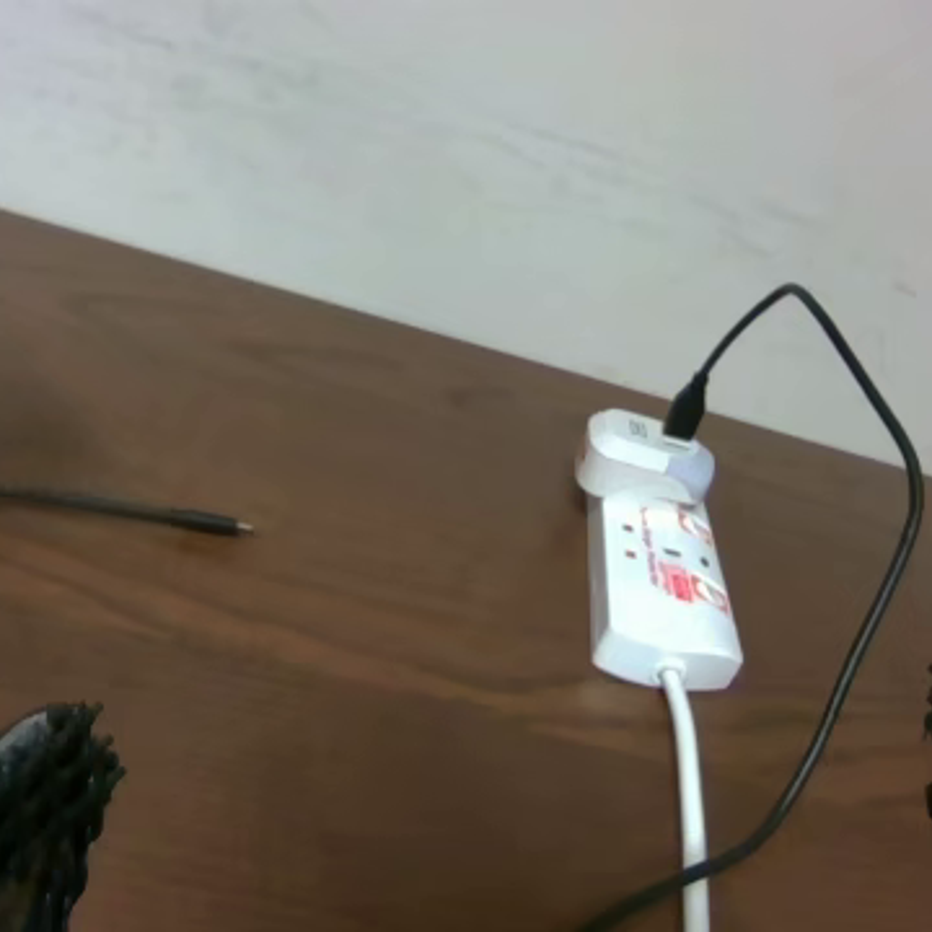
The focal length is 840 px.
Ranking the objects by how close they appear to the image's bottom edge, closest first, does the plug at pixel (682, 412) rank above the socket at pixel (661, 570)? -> no
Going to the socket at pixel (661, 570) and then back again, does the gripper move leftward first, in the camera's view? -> no
